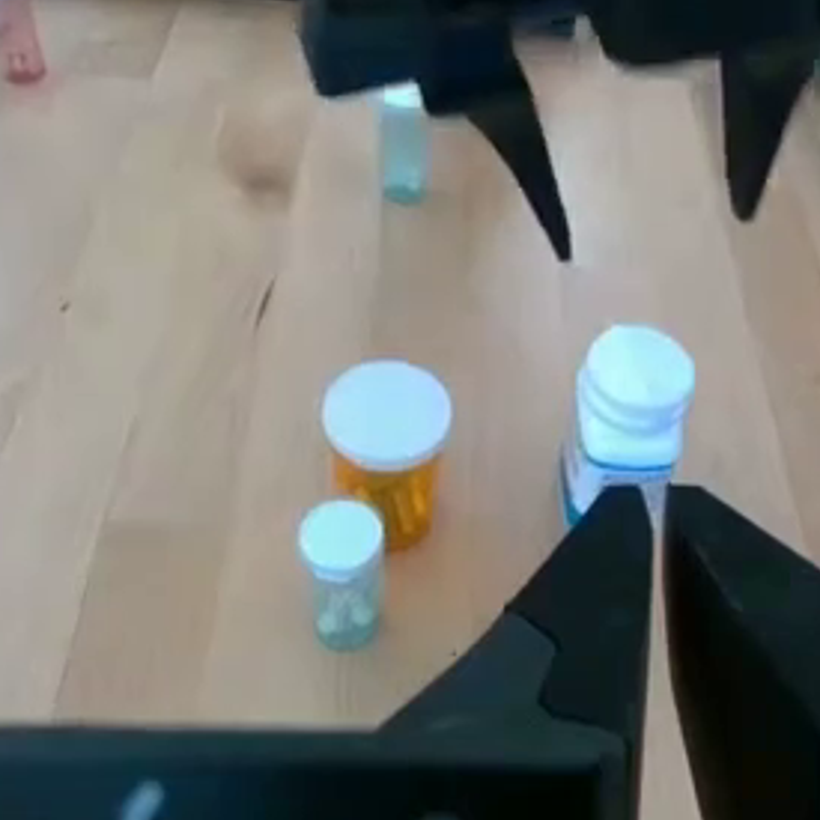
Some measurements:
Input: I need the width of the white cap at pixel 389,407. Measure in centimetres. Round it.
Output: About 4 cm, judging by the image.
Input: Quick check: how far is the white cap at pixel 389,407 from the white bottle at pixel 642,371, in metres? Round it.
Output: Around 0.09 m.
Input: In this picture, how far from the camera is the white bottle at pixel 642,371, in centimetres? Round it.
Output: Depth: 35 cm.
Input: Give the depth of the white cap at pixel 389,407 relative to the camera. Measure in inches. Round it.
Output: Estimated at 14 in.
